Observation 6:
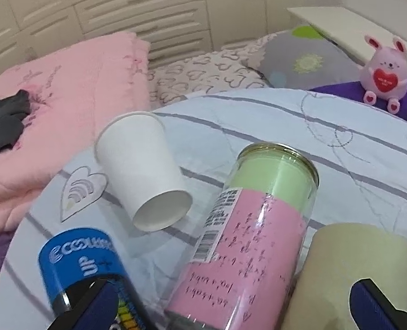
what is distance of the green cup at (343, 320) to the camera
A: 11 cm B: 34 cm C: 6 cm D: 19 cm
A

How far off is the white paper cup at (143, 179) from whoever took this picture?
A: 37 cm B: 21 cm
B

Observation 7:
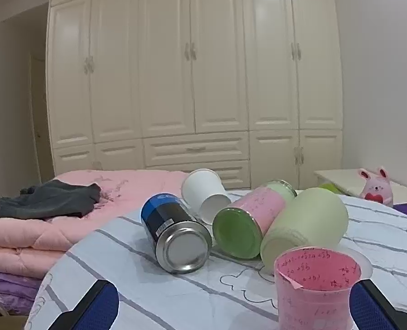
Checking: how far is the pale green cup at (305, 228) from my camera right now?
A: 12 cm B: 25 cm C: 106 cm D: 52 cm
B

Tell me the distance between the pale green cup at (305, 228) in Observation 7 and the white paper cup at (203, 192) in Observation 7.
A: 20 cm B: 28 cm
A

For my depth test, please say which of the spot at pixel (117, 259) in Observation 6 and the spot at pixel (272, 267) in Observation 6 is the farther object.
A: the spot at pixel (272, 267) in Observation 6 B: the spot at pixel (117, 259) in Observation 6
B

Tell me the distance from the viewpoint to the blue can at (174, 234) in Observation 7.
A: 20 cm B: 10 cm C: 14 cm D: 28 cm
D

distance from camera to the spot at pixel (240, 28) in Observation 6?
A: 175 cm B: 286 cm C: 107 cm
A

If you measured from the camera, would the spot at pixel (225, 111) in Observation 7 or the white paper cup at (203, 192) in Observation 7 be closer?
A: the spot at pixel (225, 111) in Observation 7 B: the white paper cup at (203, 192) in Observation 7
B

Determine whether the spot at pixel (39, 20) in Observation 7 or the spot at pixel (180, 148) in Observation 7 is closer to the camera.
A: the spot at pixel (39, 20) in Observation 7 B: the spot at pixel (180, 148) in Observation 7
B

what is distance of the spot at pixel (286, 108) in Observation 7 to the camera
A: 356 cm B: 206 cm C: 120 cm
B

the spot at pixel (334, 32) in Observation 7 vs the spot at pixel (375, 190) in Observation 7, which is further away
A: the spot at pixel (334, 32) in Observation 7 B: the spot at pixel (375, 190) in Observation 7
A

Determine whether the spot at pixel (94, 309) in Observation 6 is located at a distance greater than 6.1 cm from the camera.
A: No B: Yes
B

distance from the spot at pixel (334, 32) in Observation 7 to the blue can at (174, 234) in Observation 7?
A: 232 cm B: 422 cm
A

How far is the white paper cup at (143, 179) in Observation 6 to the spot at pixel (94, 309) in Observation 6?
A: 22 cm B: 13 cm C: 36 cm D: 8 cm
B

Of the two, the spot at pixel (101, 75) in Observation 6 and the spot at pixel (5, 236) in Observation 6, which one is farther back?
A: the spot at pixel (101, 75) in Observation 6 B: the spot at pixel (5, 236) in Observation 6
A

